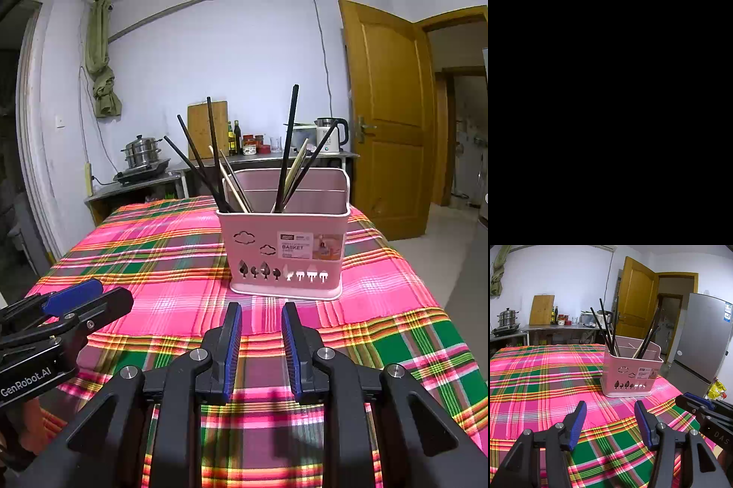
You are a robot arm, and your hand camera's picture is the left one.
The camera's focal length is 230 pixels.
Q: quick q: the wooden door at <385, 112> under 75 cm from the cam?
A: no
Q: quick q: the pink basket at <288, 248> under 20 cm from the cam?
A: no
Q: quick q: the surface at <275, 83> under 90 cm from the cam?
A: no
